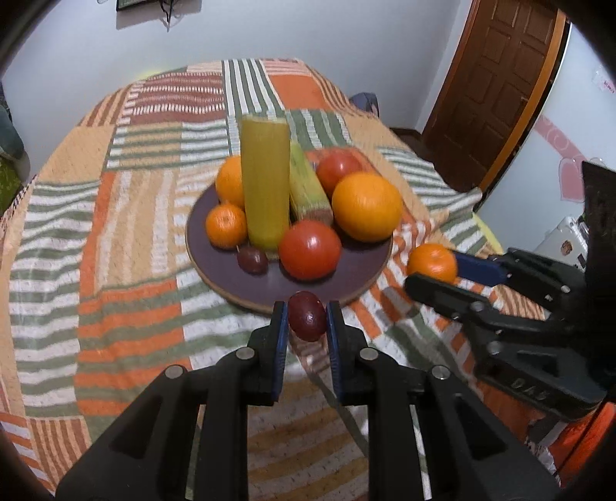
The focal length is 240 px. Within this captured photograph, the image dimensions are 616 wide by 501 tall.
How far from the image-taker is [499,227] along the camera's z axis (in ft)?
3.213

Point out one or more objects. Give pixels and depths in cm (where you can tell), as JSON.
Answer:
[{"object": "wooden door", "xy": [497, 89]}, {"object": "dark purple plate", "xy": [231, 270], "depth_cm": 18.0}, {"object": "dark plum", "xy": [252, 260], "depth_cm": 18.1}, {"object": "tangerine", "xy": [432, 263], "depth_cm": 12.8}]

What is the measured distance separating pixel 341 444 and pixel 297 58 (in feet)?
4.881

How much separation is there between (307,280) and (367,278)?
4.8 centimetres

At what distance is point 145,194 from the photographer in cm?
23.5

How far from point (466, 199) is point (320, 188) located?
0.228 m

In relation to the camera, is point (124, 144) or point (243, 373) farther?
point (124, 144)

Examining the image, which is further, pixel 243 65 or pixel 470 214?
pixel 243 65

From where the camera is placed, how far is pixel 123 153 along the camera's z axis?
24.7cm

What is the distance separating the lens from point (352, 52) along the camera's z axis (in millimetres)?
1076

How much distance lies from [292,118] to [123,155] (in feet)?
0.948

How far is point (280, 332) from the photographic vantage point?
0.325ft

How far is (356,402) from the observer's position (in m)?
0.067

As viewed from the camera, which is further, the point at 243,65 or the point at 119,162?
the point at 243,65

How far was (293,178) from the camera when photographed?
21.9cm

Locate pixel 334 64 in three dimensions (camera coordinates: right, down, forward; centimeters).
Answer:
(15.6, -112.5, 111.6)

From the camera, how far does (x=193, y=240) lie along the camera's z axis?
185 millimetres

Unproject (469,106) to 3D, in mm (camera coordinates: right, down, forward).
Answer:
(1279, -1137, 1312)
